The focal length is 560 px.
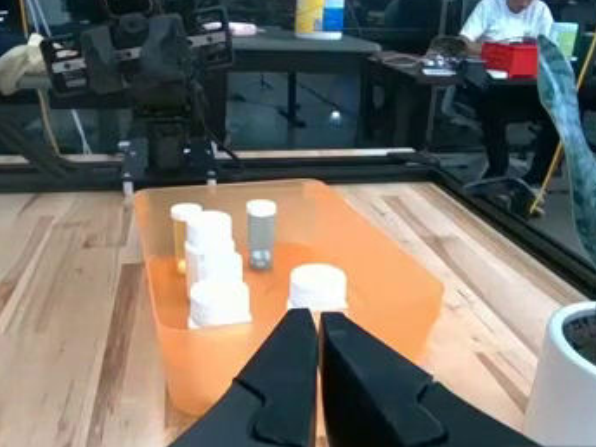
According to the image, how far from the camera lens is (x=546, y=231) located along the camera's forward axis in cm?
60.0

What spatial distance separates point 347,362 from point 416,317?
0.29 m

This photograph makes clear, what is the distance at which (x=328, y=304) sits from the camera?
34.7 cm

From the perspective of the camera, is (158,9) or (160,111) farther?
(160,111)

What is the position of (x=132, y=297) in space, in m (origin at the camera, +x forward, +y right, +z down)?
(0.468, -0.141, 0.062)

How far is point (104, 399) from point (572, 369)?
10.64 inches

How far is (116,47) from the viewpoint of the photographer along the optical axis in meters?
0.51

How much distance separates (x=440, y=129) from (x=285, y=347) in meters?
3.41

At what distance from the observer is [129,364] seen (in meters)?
0.38

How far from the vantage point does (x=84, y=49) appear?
50.7cm

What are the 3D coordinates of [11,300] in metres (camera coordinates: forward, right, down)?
(0.452, -0.239, 0.064)

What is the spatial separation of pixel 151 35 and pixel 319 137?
2.98 meters

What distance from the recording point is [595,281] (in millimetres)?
501

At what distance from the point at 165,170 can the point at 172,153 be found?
0.03 meters

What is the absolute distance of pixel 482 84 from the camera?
2427 millimetres

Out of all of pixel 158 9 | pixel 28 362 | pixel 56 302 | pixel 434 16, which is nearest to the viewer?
pixel 28 362

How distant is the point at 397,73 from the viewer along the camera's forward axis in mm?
2562

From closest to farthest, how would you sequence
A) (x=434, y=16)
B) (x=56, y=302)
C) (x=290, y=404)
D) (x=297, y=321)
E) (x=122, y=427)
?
(x=290, y=404)
(x=297, y=321)
(x=122, y=427)
(x=56, y=302)
(x=434, y=16)

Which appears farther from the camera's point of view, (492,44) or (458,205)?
(492,44)

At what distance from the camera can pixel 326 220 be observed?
0.55 m

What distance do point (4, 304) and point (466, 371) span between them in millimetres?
366

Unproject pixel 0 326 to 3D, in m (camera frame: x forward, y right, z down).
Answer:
(0.416, -0.228, 0.079)

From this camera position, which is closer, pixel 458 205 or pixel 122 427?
pixel 122 427
